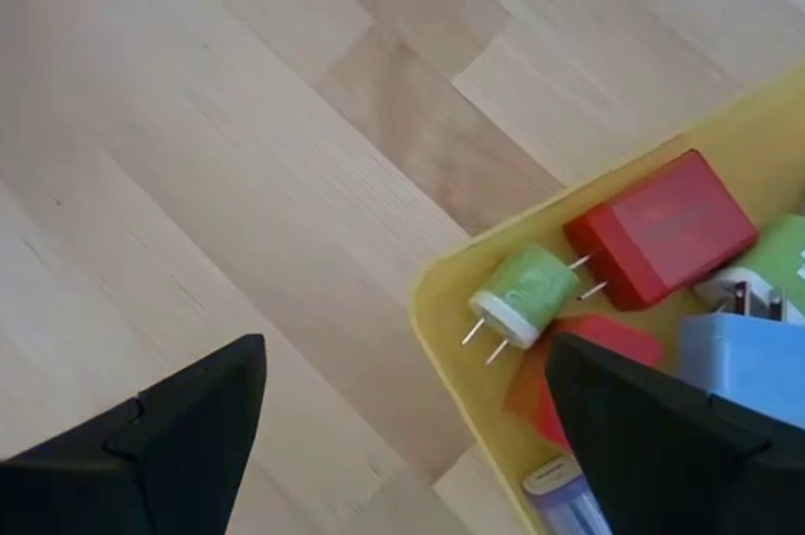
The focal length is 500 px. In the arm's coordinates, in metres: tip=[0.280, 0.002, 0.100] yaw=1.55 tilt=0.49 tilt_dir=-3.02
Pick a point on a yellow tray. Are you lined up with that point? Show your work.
Yellow tray: at (452, 329)
Going straight down, the gripper lands at: (411, 347)
Error right in the image ≈ 0.018 m
Error up in the image ≈ 0.008 m
Image right, in the arm's axes = (cos(yaw), sin(yaw)) = (cos(1.55), sin(1.55)) = (0.021, 1.000)
Image up, in the arm's axes = (-sin(yaw), cos(yaw)) = (-1.000, 0.021)
Move = error right * image right + error up * image up = 0.018 * (0.021, 1.000) + 0.008 * (-1.000, 0.021) = (-0.008, 0.018) m
Goal = tip + move = (0.280, 0.002) + (-0.008, 0.018) = (0.272, 0.020) m
Length of the move = sqrt((-0.008)^2 + 0.018^2) = 0.01970 m
Lined up (within 0.02 m)? 0.01970 < 0.02, so yes
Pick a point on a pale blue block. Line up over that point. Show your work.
Pale blue block: at (763, 365)
Going straight down, the gripper lands at: (411, 347)
Error right in the image ≈ 0.115 m
Error up in the image ≈ -0.005 m
Image right, in the arm's axes = (cos(yaw), sin(yaw)) = (cos(1.55), sin(1.55)) = (0.021, 1.000)
Image up, in the arm's axes = (-sin(yaw), cos(yaw)) = (-1.000, 0.021)
Move = error right * image right + error up * image up = 0.115 * (0.021, 1.000) + (-0.005) * (-1.000, 0.021) = (0.007, 0.115) m
Goal = tip + move = (0.280, 0.002) + (0.007, 0.115) = (0.287, 0.117) m
Length of the move = sqrt(0.007^2 + 0.115^2) = 0.115 m
Lined up before the move (within 0.02 m)? 0.115 >= 0.02, so no
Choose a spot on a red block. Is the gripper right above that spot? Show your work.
Red block: at (661, 228)
Going straight down, the gripper lands at: (411, 347)
Error right in the image ≈ 0.098 m
Error up in the image ≈ 0.047 m
Image right, in the arm's axes = (cos(yaw), sin(yaw)) = (cos(1.55), sin(1.55)) = (0.021, 1.000)
Image up, in the arm's axes = (-sin(yaw), cos(yaw)) = (-1.000, 0.021)
Move = error right * image right + error up * image up = 0.098 * (0.021, 1.000) + 0.047 * (-1.000, 0.021) = (-0.045, 0.099) m
Goal = tip + move = (0.280, 0.002) + (-0.045, 0.099) = (0.235, 0.101) m
Length of the move = sqrt((-0.045)^2 + 0.099^2) = 0.109 m
Lined up (within 0.02 m)? 0.109 >= 0.02, so no
